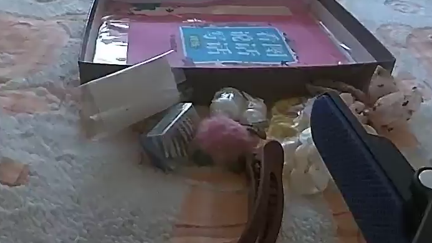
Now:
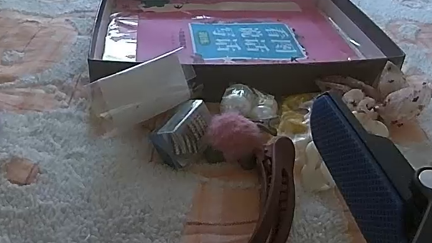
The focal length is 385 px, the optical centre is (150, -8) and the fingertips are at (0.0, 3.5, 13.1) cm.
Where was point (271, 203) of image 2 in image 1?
[259, 206]
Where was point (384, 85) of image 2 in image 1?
[374, 89]
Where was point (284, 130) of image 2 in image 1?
[273, 134]
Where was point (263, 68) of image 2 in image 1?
[254, 71]
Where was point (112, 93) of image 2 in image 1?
[102, 96]
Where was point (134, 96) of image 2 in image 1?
[125, 98]
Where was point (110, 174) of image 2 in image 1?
[100, 176]
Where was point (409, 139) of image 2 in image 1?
[399, 144]
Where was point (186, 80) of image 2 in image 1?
[176, 83]
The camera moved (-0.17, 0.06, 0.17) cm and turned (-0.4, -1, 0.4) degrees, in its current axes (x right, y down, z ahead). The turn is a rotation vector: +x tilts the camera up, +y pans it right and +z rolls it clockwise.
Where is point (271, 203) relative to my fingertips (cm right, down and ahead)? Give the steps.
In image 1: (259, 206)
Lens distortion: too large to triangulate
Estimated depth ≈ 18.8 cm
Right of the camera ≈ 6.9 cm
Down from the camera ≈ 12.0 cm
From the fingertips = (right, down, depth) - fingertips = (6.9, 12.0, 18.8) - (0.0, 3.5, 13.1) = (6.9, 8.5, 5.7) cm
Would the fingertips close on that exact spot? no
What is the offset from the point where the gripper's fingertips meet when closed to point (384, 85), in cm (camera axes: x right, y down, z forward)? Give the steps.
In image 1: (374, 89)
Lens distortion: too large to triangulate
Estimated depth ≈ 27.4 cm
Right of the camera ≈ 19.7 cm
Down from the camera ≈ 7.8 cm
From the fingertips = (right, down, depth) - fingertips = (19.7, 7.8, 27.4) - (0.0, 3.5, 13.1) = (19.7, 4.3, 14.3) cm
Would the fingertips close on that exact spot? no
